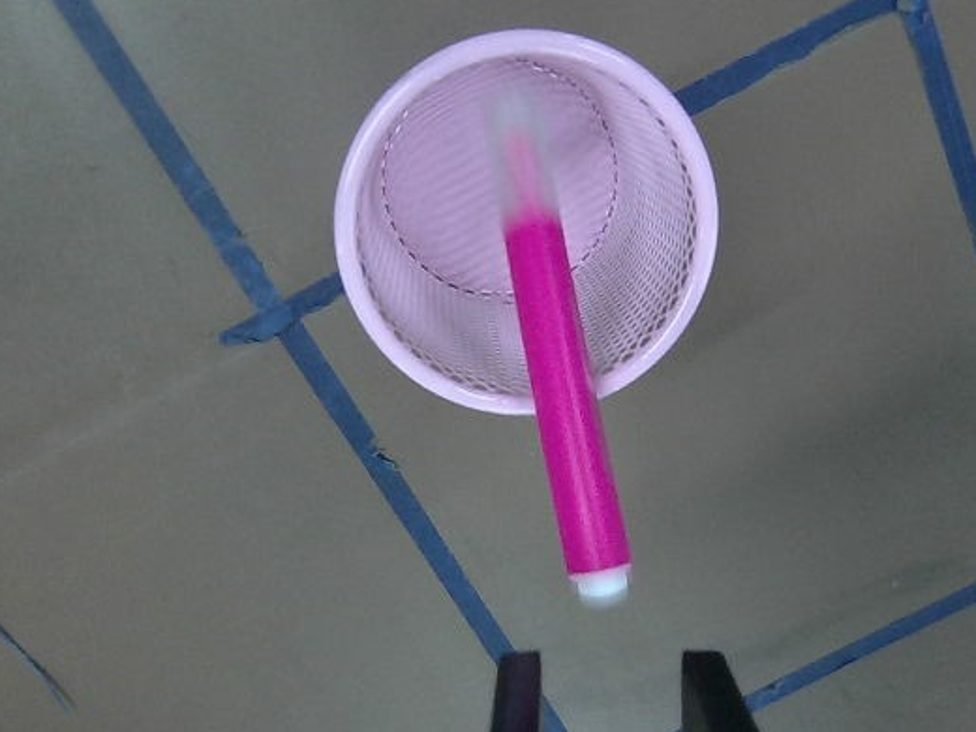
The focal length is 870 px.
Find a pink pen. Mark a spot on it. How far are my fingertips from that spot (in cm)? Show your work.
Where the fingertips would meet: at (614, 712), depth ≈ 16.0 cm
Pink pen: at (592, 528), depth ≈ 18.7 cm
Forward = object depth - fingertip depth = 18.7 - 16.0 = 2.7 cm
Right of the fingertips ≈ -0.3 cm
Down from the fingertips ≈ -2.9 cm
Distance = sqrt(forward^2 + right^2 + down^2) = sqrt(2.7^2 + (-0.3)^2 + (-2.9)^2) = 4.0 cm
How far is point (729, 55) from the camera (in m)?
0.289
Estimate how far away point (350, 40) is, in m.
0.273
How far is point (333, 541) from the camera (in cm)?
33.1
